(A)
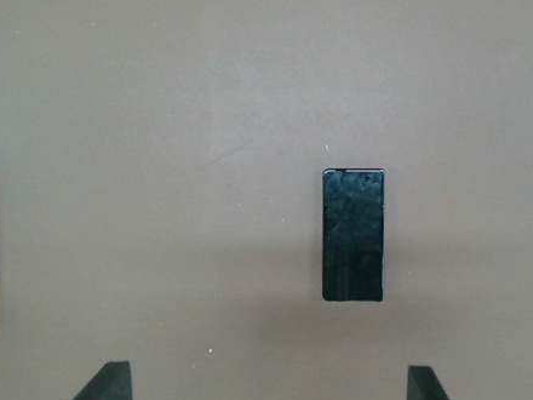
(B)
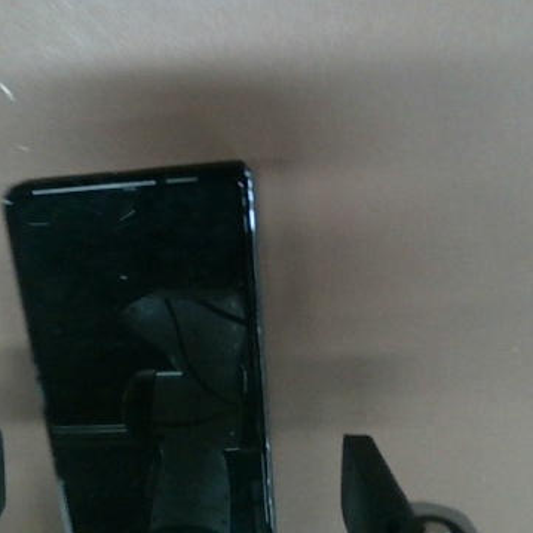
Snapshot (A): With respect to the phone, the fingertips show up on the left side of the frame.
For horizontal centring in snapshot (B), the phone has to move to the right.
